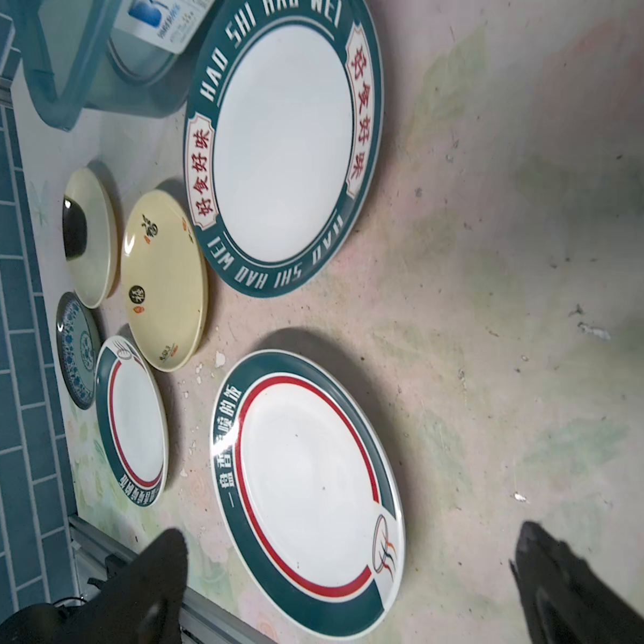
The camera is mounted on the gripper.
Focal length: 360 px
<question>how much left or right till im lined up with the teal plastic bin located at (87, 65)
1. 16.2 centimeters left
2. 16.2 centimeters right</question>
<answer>1</answer>
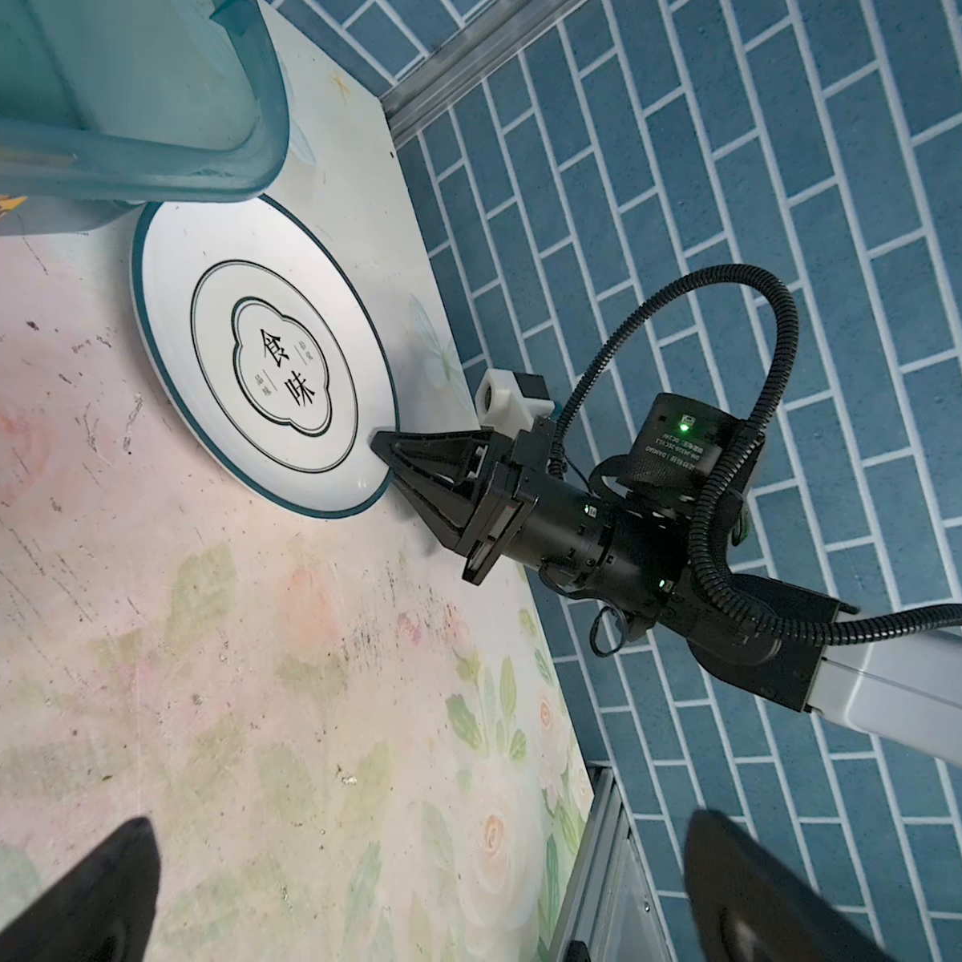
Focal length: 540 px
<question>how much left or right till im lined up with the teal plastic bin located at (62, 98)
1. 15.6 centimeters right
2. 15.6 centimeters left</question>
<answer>2</answer>
